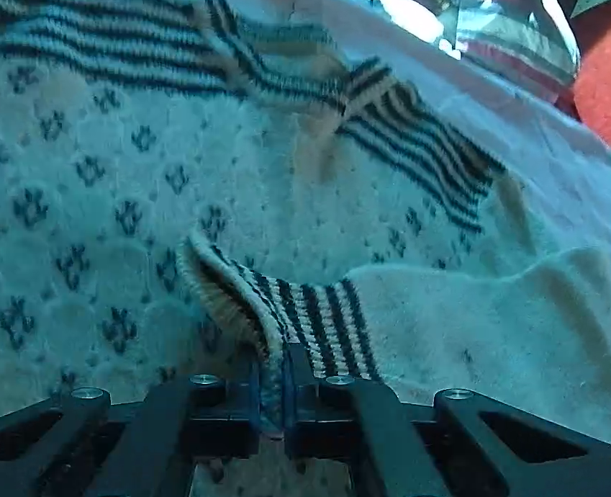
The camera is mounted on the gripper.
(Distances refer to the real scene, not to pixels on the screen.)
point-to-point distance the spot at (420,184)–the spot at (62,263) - 20.5 centimeters
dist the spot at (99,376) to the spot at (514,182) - 29.8 centimeters
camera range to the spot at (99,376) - 14.3 centimeters
